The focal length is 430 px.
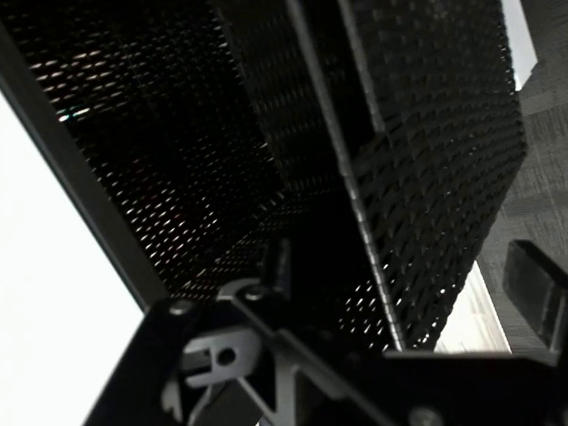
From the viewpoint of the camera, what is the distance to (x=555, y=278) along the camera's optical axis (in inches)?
5.02

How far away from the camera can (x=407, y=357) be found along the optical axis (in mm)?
95

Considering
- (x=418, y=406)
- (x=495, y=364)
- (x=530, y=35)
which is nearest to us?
(x=418, y=406)

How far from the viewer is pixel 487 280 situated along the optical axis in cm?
152.1

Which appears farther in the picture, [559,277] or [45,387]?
[45,387]

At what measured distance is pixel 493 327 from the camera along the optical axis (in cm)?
159.1

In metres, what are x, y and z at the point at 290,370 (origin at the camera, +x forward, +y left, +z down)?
(0.091, -0.002, 0.033)

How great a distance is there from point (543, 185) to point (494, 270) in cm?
35.9

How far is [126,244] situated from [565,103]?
129.6 centimetres

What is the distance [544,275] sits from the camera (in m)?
0.133

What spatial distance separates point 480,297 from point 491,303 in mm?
44

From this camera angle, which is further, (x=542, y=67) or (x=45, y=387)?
(x=542, y=67)

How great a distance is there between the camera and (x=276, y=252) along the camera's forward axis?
147 millimetres

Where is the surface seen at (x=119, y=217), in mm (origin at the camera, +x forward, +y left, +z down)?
(250, 91, 2)

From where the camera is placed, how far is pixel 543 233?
1.336m

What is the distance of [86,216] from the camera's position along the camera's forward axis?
240mm

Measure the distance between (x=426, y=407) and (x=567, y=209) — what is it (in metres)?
1.467
